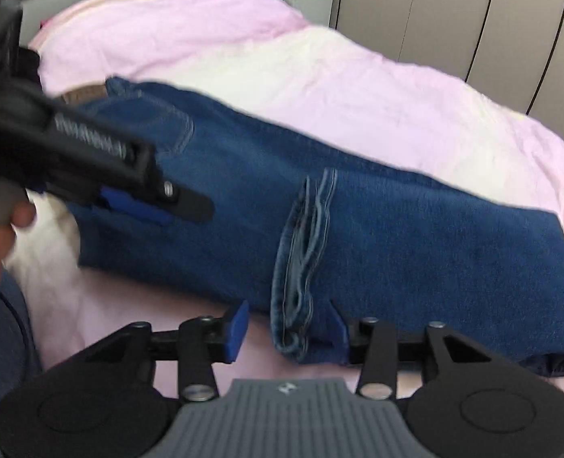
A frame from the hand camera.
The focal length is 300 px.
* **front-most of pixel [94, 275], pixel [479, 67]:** Pixel [94, 275]
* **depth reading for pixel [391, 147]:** 34.6 cm
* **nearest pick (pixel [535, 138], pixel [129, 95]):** Pixel [129, 95]
